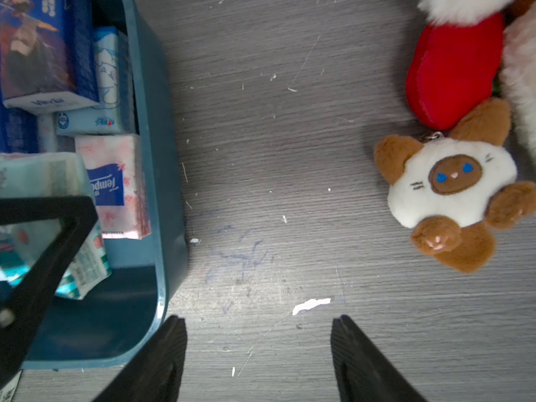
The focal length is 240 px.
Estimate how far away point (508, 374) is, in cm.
18.9
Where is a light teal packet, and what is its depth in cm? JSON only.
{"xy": [25, 173], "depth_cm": 12.6}
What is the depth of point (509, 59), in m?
0.145
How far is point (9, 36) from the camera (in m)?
0.148
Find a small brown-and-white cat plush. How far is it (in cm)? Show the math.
Pixel: (452, 185)
Edge pixels: (441, 137), (487, 260)
Apparent size = sqrt((487 - 441)^2 + (260 - 137)^2) = 131 px
True size ≈ 9.1 cm
Distance from the camera = focal length * true size / apparent size = 240 * 9.1 / 131 = 16.7 cm
